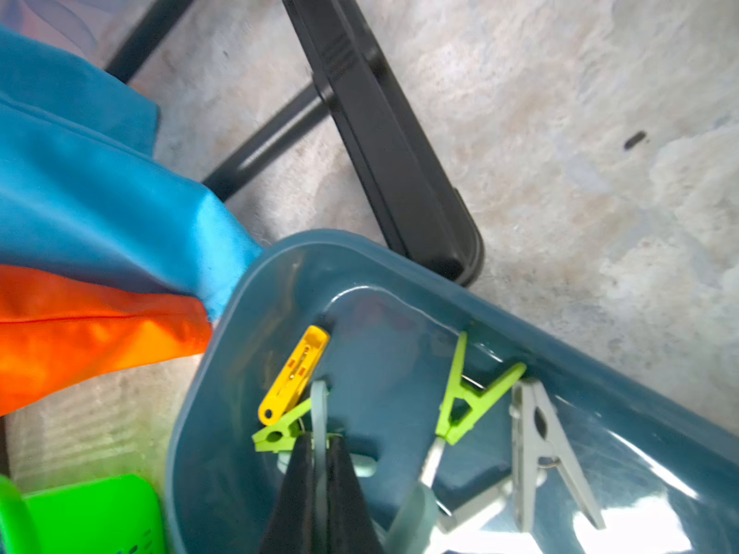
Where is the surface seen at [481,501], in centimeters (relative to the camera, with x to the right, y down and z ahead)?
(5.1, 9.8, 15.3)

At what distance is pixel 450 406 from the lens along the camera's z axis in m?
0.157

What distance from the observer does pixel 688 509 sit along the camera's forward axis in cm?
13.4

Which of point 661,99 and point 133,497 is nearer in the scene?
point 661,99

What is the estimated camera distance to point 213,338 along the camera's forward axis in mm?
142

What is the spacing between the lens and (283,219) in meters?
0.213

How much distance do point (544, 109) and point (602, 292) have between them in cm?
8.6

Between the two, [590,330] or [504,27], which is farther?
[504,27]

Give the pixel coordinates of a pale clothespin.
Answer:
(320,407)

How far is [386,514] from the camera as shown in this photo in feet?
0.553

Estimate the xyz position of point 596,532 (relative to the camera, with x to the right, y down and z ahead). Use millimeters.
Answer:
(92, 99, 142)

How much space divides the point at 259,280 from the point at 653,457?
174mm

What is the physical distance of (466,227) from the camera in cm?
14.2

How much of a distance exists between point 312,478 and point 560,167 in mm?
165

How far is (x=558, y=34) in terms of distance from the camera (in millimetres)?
168

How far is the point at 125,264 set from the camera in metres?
0.163

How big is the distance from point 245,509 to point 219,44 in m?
0.322

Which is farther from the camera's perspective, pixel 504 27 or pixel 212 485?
pixel 504 27
